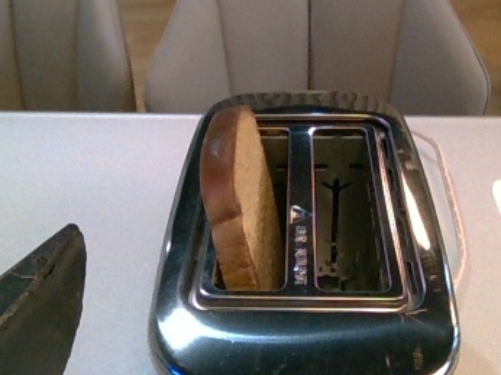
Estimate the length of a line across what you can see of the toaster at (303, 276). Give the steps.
True size: about 14.7 cm
Endpoints: (157, 276), (449, 276)
Apparent size = 449 - 157 = 292 px
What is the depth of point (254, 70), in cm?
89.8
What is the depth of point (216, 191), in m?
0.288
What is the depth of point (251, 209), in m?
0.317
